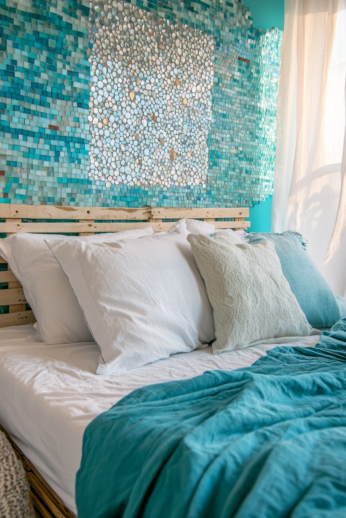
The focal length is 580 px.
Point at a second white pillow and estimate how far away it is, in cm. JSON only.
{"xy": [138, 296], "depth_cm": 198.7}
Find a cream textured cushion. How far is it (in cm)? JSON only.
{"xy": [247, 293], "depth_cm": 212.9}
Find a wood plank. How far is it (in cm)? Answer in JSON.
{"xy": [199, 213], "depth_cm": 311.8}
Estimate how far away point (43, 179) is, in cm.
248.7
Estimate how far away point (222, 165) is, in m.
3.258
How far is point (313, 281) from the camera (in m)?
2.465
